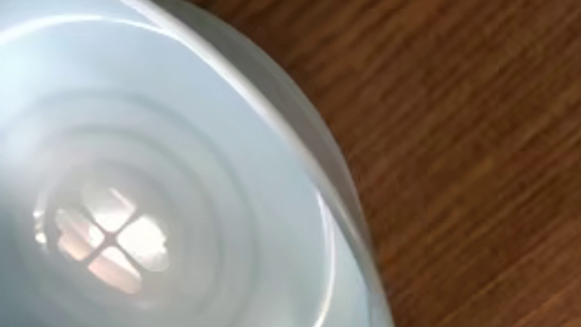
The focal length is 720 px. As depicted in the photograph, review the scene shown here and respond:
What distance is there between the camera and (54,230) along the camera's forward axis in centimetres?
14.9

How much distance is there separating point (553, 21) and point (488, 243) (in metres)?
0.041

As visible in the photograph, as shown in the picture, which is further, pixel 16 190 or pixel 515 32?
pixel 16 190

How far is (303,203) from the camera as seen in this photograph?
0.133 metres

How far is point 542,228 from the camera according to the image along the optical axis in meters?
0.125

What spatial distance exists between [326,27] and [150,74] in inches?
1.32

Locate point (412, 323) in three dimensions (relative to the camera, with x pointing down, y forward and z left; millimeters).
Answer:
(30, 138, -24)

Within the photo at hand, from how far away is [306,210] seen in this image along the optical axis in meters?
0.134

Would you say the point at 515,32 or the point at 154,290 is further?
the point at 154,290

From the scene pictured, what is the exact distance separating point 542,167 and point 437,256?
0.083 ft

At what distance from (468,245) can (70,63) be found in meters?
0.080

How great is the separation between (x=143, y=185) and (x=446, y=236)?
0.058 m

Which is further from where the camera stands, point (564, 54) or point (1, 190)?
point (1, 190)

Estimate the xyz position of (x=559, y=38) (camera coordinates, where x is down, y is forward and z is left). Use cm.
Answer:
(-2.0, 11.4, -4.4)

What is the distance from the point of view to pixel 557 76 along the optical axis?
11.6 centimetres

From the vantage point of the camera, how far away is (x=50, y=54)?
13.5 cm

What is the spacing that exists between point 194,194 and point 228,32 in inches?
1.29

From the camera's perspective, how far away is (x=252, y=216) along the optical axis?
13.7 cm

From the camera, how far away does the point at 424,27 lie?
11.9cm

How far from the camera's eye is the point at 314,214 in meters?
0.133

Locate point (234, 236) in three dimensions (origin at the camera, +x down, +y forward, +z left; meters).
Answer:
(0.014, 0.140, 0.010)
